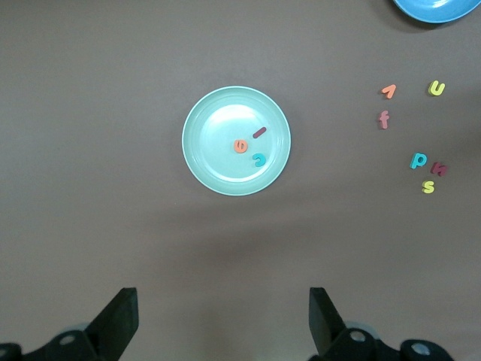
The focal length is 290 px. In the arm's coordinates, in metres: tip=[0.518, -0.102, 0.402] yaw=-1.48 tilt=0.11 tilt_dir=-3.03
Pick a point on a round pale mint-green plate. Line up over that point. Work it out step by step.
Round pale mint-green plate: at (233, 113)
Going straight down, the gripper lands at: (236, 175)
Offset right in the image ≈ -0.004 m
Offset up in the image ≈ 0.115 m
Image right, in the arm's axes = (cos(yaw), sin(yaw)) = (cos(-1.48), sin(-1.48)) = (0.091, -0.996)
Image up, in the arm's axes = (-sin(yaw), cos(yaw)) = (0.996, 0.091)
Move = offset right × image right + offset up × image up = -0.004 × (0.091, -0.996) + 0.115 × (0.996, 0.091) = (0.114, 0.014) m
New position = tip + move = (0.518, -0.102) + (0.114, 0.014) = (0.632, -0.088) m
Length of the move = √(0.114² + 0.014²) = 0.115 m
Lined up before the move (within 0.02 m)? 0.115 ≥ 0.02, so no
